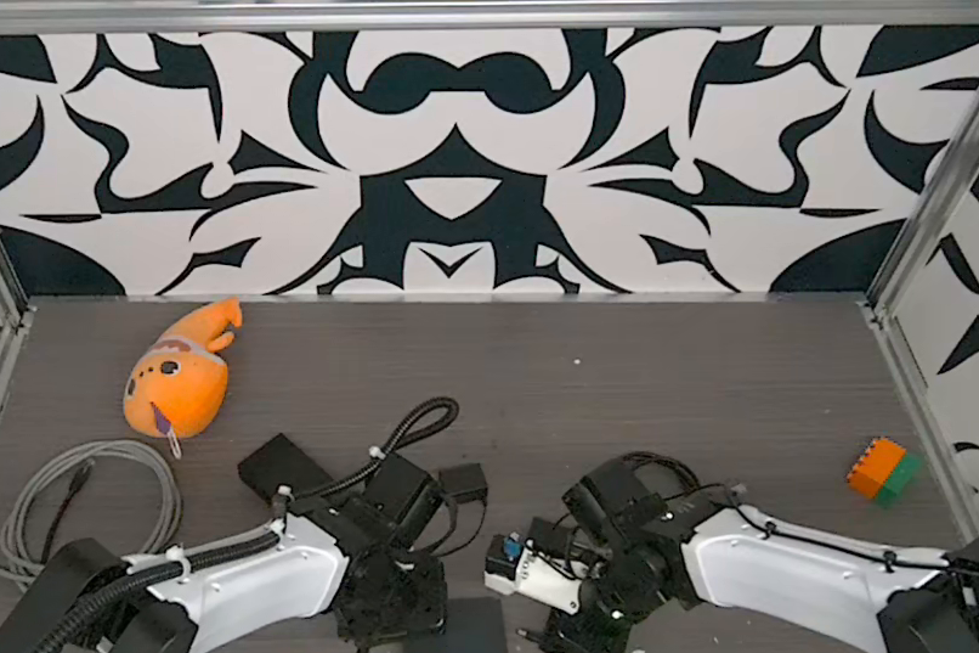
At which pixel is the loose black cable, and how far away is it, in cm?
(84, 467), 105.2 cm
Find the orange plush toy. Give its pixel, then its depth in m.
(176, 393), 1.035 m
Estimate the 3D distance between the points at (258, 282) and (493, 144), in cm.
37.8
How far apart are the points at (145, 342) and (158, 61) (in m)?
0.32
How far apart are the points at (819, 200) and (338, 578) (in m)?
0.85
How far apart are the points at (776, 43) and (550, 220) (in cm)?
33.2
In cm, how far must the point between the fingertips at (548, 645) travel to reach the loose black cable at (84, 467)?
55.3
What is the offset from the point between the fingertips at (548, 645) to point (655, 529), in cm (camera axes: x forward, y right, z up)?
-22.3, 4.7, 14.8
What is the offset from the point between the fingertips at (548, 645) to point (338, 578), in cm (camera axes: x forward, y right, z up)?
-25.5, -18.9, 11.7
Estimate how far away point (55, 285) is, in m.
1.27
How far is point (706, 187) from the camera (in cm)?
116.5
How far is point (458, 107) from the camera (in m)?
1.08
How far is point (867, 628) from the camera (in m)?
0.53
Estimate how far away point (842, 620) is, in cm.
55.6
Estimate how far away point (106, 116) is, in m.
1.08
